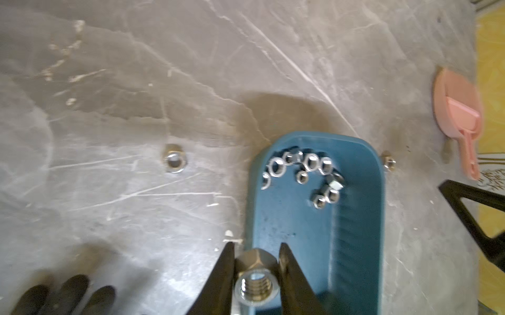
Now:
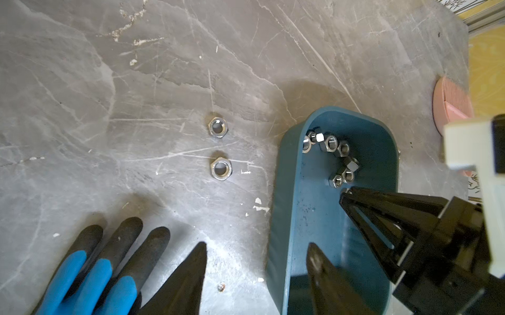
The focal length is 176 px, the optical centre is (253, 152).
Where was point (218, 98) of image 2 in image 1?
[174, 127]
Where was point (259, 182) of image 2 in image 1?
[228, 214]
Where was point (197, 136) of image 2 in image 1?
[153, 173]
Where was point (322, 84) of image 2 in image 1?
[299, 95]
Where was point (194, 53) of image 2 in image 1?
[142, 82]
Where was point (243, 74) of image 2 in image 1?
[203, 97]
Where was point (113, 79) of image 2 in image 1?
[49, 124]
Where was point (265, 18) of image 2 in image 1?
[226, 30]
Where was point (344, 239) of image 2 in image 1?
[331, 262]
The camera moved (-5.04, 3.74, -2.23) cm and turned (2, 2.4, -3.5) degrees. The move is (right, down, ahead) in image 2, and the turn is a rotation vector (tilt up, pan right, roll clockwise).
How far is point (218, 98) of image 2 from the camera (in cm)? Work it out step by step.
Match in image 1: (174, 127)
Lens distortion: small
Without the rotation = (174, 127) rotated by (-2, -2.4, 3.5) degrees = (167, 128)
Disparity in x = 167 - 218 = -51 px
Pixels from centre = 167 - 253 = -86 px
Depth = (focal length * move right - pixels from centre * move ahead) / disparity = (176 * (-5.04) - (-86) * (-2.23)) / (-51) = (-887.04 - 191.78) / (-51) = -1078.82 / (-51) = 21.2 cm
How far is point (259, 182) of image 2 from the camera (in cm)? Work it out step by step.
Match in image 1: (228, 214)
Lens distortion: small
Without the rotation = (228, 214) rotated by (-2, -2.4, 3.5) degrees = (216, 220)
Disparity in x = 216 - 259 = -43 px
Pixels from centre = 216 - 253 = -37 px
Depth = (focal length * move right - pixels from centre * move ahead) / disparity = (176 * (-5.04) - (-37) * (-2.23)) / (-43) = (-887.04 - 82.51) / (-43) = -969.55 / (-43) = 22.5 cm
